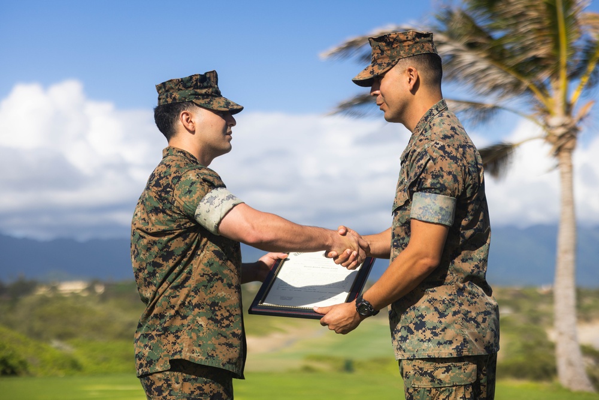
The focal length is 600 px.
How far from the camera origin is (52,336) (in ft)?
68.1

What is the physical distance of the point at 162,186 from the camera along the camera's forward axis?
3.17 m

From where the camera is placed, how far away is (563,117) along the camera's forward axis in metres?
12.8

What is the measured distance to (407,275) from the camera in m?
2.85

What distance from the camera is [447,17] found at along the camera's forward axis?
12891mm

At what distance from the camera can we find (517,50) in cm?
1274

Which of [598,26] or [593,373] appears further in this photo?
[593,373]

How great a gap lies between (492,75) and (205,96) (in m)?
11.0

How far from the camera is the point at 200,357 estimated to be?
3.02 meters

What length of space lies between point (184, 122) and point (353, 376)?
9.21 meters

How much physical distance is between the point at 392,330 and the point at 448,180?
0.83 meters

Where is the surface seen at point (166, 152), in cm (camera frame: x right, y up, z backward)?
(-76, 27, -341)

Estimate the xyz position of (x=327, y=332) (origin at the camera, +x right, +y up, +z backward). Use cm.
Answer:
(123, -587, -2648)

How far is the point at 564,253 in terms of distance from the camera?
1259cm

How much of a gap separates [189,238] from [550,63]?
464 inches

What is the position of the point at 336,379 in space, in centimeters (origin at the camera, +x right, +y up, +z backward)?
(68, -330, -1101)

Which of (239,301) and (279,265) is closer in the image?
(239,301)

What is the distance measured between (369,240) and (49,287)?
97.9 feet

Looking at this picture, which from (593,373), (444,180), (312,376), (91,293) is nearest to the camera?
(444,180)

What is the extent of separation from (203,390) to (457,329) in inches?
51.9

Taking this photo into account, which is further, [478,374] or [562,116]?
[562,116]

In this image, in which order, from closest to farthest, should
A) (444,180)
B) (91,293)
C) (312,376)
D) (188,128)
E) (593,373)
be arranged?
(444,180) → (188,128) → (312,376) → (593,373) → (91,293)

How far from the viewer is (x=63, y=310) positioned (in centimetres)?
2373
